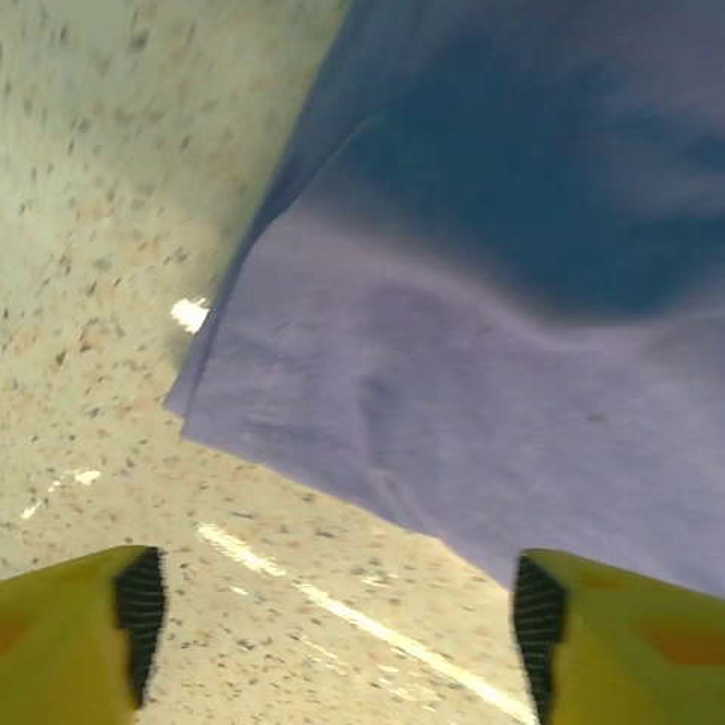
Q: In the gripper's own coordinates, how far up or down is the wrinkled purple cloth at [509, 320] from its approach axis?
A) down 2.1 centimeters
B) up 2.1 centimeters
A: B)
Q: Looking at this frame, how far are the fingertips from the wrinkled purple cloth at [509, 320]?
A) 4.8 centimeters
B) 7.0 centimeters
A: B)
